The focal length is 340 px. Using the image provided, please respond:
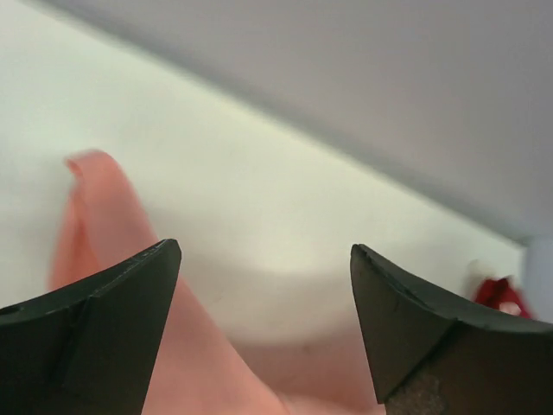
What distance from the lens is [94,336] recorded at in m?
0.08

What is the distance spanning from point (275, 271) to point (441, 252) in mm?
338

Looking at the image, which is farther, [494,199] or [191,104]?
[494,199]

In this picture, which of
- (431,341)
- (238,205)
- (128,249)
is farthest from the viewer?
(238,205)

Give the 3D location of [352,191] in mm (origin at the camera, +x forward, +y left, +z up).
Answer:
(460, -105, 27)

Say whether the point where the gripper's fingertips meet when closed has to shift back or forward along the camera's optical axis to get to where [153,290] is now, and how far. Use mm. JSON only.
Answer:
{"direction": "back", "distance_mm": 29}

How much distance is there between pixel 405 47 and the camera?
251 millimetres

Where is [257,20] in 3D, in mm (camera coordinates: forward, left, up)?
(253, 13, 143)

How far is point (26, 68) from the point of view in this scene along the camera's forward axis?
263 millimetres

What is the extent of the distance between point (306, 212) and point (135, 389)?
0.33 meters

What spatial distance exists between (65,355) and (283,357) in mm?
372

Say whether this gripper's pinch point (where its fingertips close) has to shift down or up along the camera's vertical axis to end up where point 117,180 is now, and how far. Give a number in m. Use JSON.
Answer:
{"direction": "up", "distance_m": 0.044}

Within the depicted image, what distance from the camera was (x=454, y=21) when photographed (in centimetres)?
22.2

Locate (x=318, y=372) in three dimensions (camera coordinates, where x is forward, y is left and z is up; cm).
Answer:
(43.9, -5.7, -20.9)

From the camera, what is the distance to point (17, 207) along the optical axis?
0.866 feet

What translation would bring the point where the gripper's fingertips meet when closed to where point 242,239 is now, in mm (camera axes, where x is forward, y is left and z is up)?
(223, 30, -13)

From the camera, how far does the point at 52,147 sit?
0.28 meters

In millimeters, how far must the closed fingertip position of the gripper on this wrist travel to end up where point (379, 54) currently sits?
200

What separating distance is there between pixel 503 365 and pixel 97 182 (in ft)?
0.97

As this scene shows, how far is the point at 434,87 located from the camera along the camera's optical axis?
0.29m

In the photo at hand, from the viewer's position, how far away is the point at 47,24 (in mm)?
269

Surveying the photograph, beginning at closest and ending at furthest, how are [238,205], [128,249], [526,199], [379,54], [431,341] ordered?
[431,341] < [379,54] < [128,249] < [238,205] < [526,199]

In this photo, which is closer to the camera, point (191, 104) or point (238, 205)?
point (191, 104)

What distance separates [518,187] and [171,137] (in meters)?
0.49

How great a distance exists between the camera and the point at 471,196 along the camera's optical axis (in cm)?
58.1

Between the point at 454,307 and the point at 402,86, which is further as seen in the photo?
the point at 402,86

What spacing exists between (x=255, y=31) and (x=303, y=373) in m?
0.38
